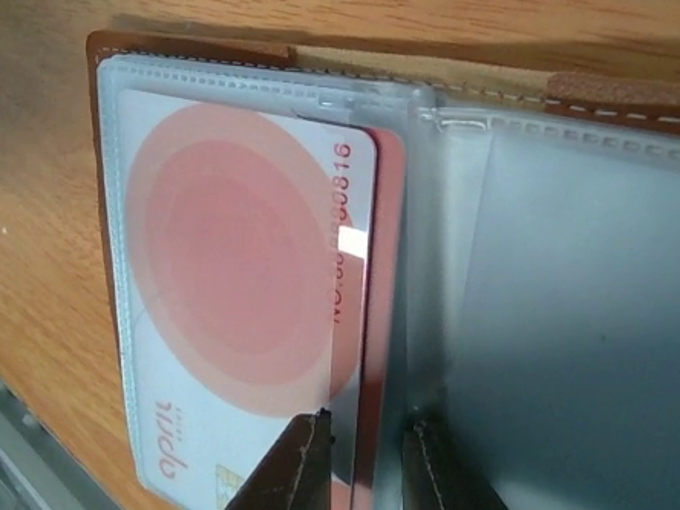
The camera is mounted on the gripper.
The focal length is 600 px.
The Euclidean distance from the surface at 227,290 to the surface at 536,123 measures 58 millimetres.
From where the picture was taken, the surface at 671,144 is about 61 millimetres away.
The surface at 227,290 lies at roughly 102 millimetres from the camera.
Relative to the camera, the surface at 14,261 sits at a depth of 192 millimetres.
Between the surface at 536,123 and the surface at 245,258, the object deeper in the scene is the surface at 245,258.
Going straight from the surface at 245,258 to the surface at 14,261 covers 129 millimetres.
Measured from the camera, the surface at 383,155 is 78 millimetres away.
